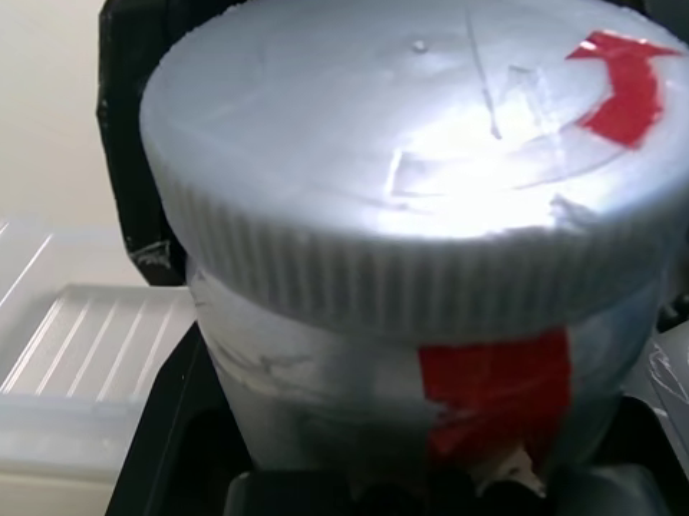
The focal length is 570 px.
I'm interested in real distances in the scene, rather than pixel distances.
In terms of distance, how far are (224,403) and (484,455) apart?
0.119ft

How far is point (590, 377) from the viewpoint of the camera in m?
0.062

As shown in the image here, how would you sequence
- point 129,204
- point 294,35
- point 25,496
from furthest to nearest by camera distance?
point 25,496 > point 129,204 > point 294,35

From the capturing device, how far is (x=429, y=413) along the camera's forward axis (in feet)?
0.192

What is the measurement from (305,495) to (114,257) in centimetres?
25.6

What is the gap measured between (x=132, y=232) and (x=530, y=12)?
6.8 centimetres

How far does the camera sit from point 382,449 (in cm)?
6.3

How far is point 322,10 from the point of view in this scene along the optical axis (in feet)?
0.236

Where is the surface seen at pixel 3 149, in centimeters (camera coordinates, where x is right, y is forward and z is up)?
(-21.3, 35.5, 6.8)

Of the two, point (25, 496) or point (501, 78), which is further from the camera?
point (25, 496)

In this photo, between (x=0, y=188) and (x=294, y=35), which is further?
(x=0, y=188)

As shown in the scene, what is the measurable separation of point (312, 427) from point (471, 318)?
2.5 centimetres

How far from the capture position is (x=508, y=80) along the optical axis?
0.194ft

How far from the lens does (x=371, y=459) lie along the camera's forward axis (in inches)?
2.54

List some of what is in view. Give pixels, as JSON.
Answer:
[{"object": "clear box", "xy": [83, 346]}]

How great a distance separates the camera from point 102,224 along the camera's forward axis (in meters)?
0.309

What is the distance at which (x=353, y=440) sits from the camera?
2.49 inches

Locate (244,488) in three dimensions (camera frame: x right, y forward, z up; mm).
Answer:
(-11, 64, -26)
